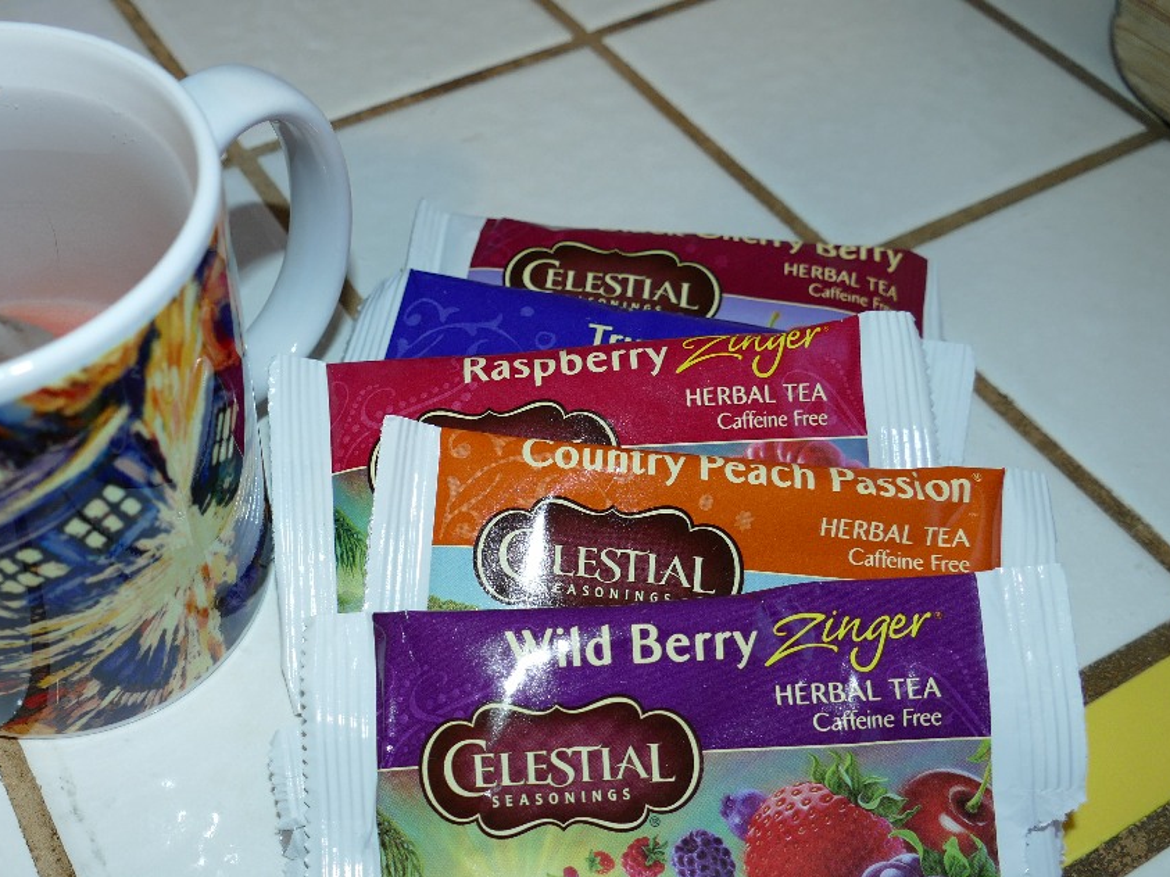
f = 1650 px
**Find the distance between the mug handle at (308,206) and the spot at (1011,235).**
about 15.1 cm

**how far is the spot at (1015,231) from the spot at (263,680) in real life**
about 17.6 cm

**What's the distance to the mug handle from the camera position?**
about 25.8 cm

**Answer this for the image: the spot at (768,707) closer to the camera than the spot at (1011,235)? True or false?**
true

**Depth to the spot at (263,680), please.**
about 27.1 cm

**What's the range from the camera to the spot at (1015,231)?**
about 32.6 cm

